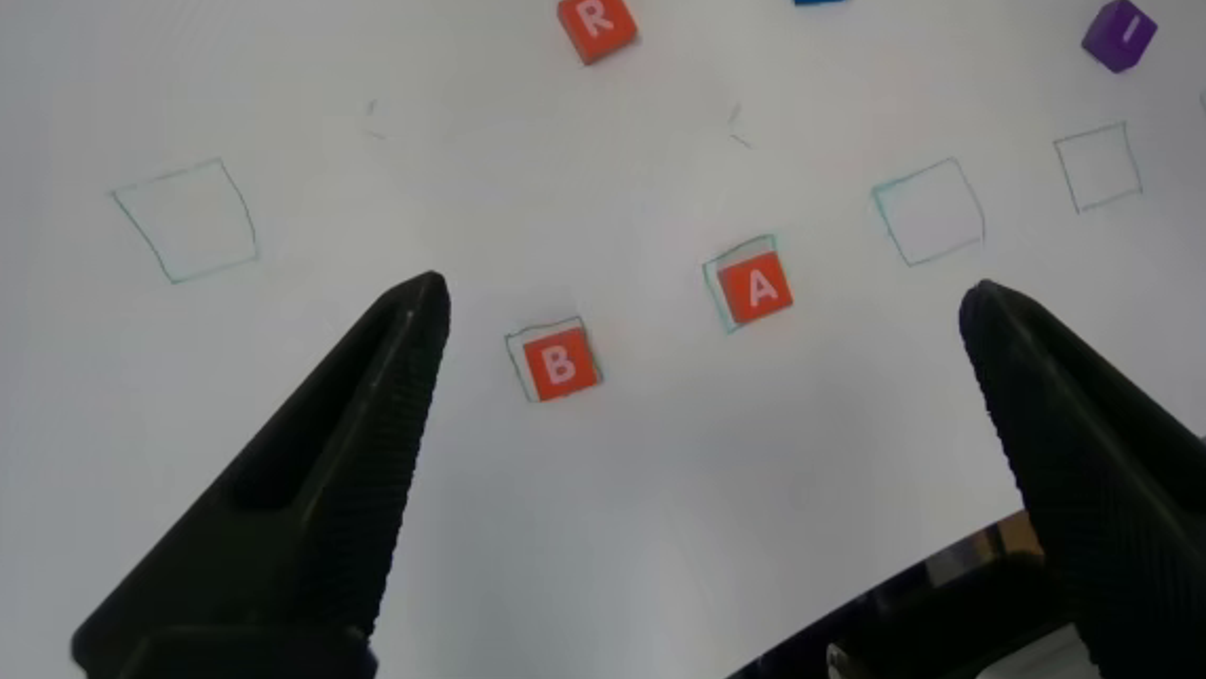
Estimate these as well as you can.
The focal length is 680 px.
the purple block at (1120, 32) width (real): 3.5 cm.
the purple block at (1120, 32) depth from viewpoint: 39.3 cm.
